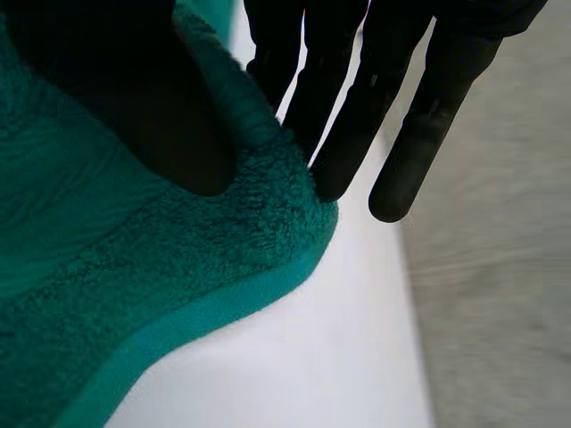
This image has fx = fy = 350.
the surface at x=377, y=236 / the surface at x=475, y=218 distance	20.0 centimeters
larger camera distance the surface at x=432, y=132 or the surface at x=475, y=218	The surface at x=475, y=218
distance from camera to the surface at x=343, y=314	30.0 centimeters
the surface at x=377, y=236 vs the surface at x=518, y=207 nearer	The surface at x=377, y=236
distance from camera to the surface at x=476, y=397	44.3 centimeters
the surface at x=500, y=390 depth	43.2 centimeters
